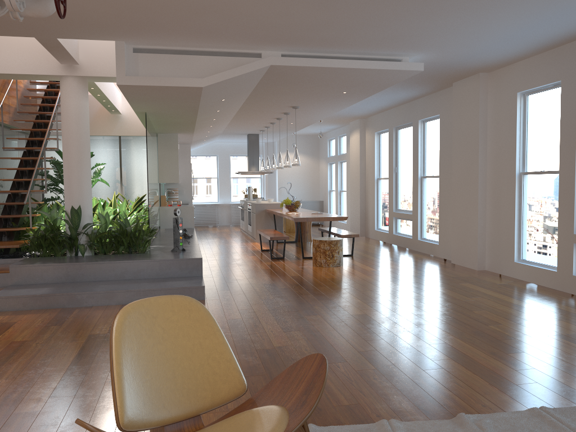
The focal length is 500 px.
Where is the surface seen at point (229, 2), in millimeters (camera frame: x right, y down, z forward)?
(-478, -1737, 4059)

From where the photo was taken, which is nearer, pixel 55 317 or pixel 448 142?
pixel 55 317

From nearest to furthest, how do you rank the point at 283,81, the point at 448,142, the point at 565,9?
1. the point at 565,9
2. the point at 283,81
3. the point at 448,142

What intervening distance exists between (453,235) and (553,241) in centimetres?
184

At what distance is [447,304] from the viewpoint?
198 inches

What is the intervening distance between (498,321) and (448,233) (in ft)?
12.0

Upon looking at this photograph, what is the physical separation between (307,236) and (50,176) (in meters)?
5.10

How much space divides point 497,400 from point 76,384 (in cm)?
250

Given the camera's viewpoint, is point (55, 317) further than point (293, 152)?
No

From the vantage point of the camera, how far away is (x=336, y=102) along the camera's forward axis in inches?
313

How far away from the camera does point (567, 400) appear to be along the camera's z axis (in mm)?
2786

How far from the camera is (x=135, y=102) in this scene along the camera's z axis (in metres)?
6.23

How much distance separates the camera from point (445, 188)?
7984 millimetres

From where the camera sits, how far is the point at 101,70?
613 cm

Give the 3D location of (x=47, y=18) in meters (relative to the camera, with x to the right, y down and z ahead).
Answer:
(-2.12, -1.74, 4.39)

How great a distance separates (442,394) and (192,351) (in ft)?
5.17

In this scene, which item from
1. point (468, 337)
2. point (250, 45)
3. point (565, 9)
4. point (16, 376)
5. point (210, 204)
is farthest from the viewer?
point (210, 204)

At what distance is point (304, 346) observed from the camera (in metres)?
3.77

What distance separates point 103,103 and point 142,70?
4.07 metres

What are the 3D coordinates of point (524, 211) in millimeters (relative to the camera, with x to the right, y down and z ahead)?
(2964, -60, 6251)

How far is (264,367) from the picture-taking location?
3.34 m

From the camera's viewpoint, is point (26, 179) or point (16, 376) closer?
point (16, 376)

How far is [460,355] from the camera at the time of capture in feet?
11.6
